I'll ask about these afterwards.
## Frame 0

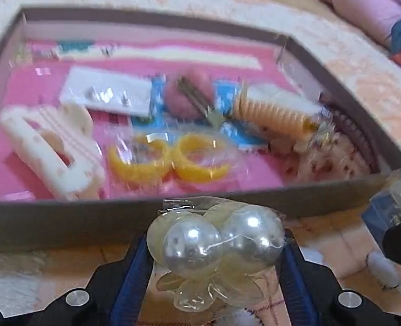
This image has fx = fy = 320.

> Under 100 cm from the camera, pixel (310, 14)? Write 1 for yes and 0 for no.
1
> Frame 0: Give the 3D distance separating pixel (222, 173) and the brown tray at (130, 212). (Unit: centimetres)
Roughly 7.3 cm in a straight line.
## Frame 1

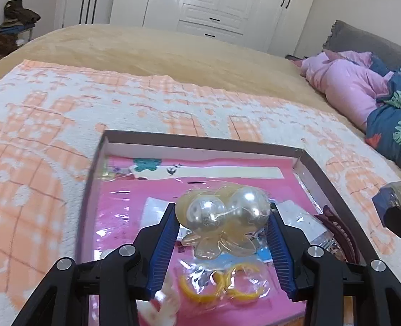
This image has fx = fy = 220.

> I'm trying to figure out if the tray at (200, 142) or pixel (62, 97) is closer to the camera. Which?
The tray at (200, 142) is closer to the camera.
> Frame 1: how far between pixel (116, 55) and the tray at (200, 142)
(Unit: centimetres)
Just about 52.4 cm.
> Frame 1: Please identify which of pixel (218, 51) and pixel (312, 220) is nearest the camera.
Pixel (312, 220) is nearer.
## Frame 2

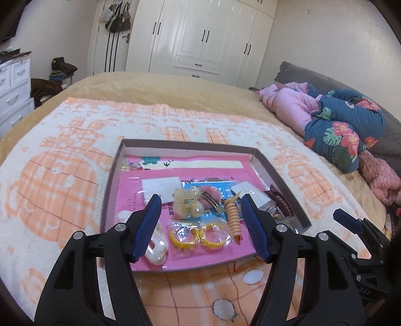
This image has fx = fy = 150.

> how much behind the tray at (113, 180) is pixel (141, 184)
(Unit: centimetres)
Depth difference is 3.4 cm.
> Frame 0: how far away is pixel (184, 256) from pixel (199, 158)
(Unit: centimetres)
Roughly 10.5 cm in a straight line.
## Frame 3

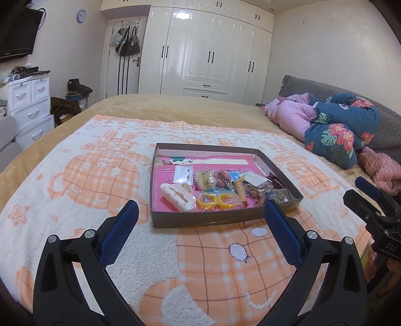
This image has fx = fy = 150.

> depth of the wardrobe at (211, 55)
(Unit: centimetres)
Roughly 224.7 cm.
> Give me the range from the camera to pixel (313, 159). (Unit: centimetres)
Maybe 55.3 cm.
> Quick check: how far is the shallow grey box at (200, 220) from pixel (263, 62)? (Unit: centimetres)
Roughly 318.9 cm in a straight line.
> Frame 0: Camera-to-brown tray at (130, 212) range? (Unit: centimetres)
Maybe 13.0 cm.
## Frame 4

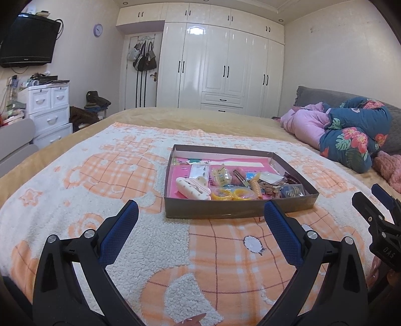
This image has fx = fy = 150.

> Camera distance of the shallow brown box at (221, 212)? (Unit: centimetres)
21.9 cm.
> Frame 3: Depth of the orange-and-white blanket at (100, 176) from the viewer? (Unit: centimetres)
The camera is 28.4 cm from the orange-and-white blanket at (100, 176).
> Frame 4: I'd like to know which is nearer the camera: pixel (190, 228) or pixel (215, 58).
That's pixel (190, 228).
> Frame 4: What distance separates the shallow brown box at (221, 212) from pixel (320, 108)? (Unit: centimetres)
That's roughly 177.3 cm.
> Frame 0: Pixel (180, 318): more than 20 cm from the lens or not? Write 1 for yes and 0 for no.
0
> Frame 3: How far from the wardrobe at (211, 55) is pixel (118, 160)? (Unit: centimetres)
Roughly 265.7 cm in a straight line.
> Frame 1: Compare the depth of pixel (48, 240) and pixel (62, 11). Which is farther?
Pixel (62, 11) is more distant.
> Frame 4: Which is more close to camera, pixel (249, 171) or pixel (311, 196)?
Pixel (311, 196), it seems.
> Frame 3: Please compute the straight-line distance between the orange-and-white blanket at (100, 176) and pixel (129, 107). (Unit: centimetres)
I get 73.1 cm.
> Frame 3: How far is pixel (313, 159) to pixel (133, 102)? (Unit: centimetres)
Close to 118.7 cm.
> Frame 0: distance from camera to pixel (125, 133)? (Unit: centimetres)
The camera is 20.5 cm from pixel (125, 133).
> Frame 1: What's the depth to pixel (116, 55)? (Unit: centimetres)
61.0 cm or so.
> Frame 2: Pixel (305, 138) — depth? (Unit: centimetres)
63.3 cm from the camera.
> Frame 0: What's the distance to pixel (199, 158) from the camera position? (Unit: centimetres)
19.0 cm or so.
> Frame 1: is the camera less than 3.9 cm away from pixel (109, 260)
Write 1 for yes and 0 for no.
0
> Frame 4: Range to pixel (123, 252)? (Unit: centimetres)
It's 14.2 cm away.
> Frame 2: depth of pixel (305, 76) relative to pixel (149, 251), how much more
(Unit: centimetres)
Pixel (305, 76) is farther by 121.1 cm.
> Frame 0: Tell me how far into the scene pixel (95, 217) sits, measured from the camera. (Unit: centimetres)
About 12.6 cm.
